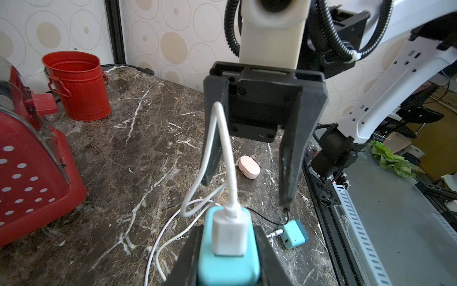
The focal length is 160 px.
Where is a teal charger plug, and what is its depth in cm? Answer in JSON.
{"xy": [294, 236], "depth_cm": 30.8}
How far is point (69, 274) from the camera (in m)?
0.210
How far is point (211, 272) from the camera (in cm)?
6.2
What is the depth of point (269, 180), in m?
0.425
